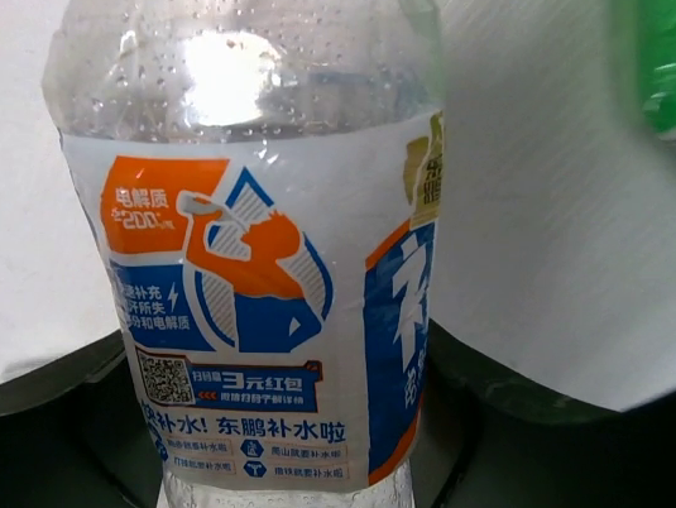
(1) is there a labelled bottle here
Answer yes or no.
Solution: yes
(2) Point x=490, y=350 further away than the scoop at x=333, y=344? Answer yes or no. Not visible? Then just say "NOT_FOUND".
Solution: NOT_FOUND
(3) Give an estimate of the distance between point x=139, y=175 and point x=576, y=416.
Solution: 67 mm
